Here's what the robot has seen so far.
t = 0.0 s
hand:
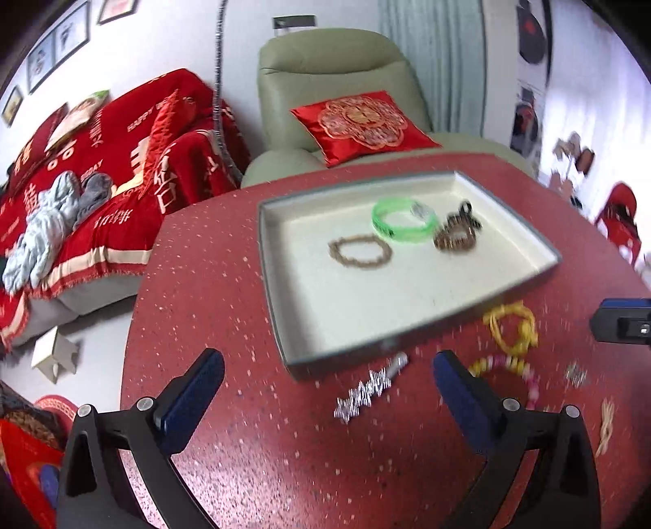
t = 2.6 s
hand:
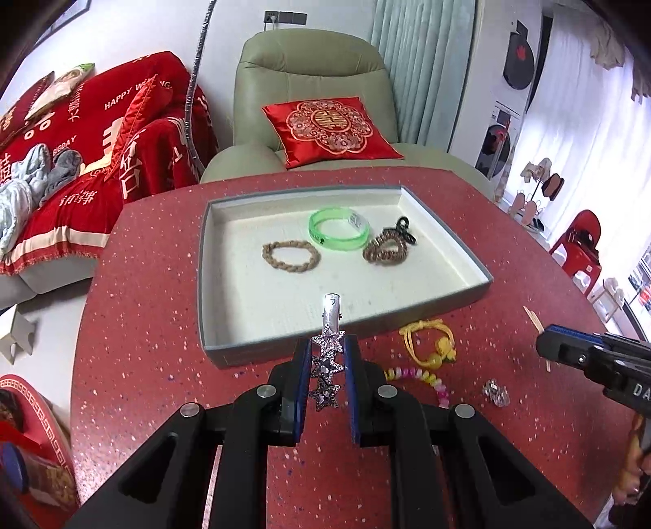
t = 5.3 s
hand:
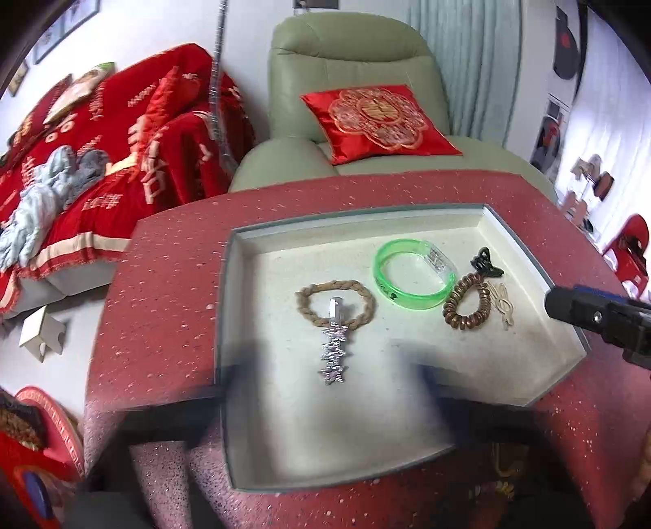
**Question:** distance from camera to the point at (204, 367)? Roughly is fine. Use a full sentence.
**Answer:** The range from the camera to the point at (204, 367) is 7 inches.

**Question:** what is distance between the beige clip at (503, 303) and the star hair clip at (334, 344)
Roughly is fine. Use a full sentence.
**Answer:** Going straight from the beige clip at (503, 303) to the star hair clip at (334, 344) covers 7 inches.

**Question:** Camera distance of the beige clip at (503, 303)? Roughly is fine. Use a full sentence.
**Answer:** In camera coordinates, the beige clip at (503, 303) has a depth of 8 inches.

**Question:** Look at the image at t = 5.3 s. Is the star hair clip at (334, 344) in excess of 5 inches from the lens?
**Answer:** yes

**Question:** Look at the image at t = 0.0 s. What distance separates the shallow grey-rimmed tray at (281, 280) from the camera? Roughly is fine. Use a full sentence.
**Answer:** The depth of the shallow grey-rimmed tray at (281, 280) is 9 inches.

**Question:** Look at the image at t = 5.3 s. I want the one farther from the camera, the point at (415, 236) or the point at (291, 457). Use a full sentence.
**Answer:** Of the point at (415, 236) and the point at (291, 457), the more distant from the viewpoint is the point at (415, 236).

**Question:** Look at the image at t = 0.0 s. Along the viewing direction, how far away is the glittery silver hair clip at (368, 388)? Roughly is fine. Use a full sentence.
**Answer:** From the look of it, the glittery silver hair clip at (368, 388) is 6 inches from the camera.

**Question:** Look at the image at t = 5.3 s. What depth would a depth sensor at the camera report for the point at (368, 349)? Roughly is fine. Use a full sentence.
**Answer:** Along the camera's viewing axis, the point at (368, 349) is 7 inches out.

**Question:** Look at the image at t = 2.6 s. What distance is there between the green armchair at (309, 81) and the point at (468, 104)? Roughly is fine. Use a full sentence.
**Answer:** The direct distance between the green armchair at (309, 81) and the point at (468, 104) works out to 30 inches.

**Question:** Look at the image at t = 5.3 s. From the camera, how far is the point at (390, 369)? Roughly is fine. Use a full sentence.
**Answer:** From where the picture was taken, the point at (390, 369) is about 7 inches away.

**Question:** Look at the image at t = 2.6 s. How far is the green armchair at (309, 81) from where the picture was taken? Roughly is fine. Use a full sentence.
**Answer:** Looking through the camera, the green armchair at (309, 81) is about 34 inches away.

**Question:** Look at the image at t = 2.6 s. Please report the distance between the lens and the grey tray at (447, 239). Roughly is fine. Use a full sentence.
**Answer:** Relative to the camera, the grey tray at (447, 239) sits at a depth of 12 inches.

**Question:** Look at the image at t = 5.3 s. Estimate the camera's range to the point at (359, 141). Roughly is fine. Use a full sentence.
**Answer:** The camera is separated from the point at (359, 141) by 24 inches.

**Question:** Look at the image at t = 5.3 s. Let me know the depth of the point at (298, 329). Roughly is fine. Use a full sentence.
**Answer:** Along the camera's viewing axis, the point at (298, 329) is 8 inches out.

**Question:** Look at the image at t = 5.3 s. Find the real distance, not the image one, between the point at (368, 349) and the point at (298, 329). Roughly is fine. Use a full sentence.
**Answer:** As the crow flies, the point at (368, 349) to the point at (298, 329) is 2 inches.

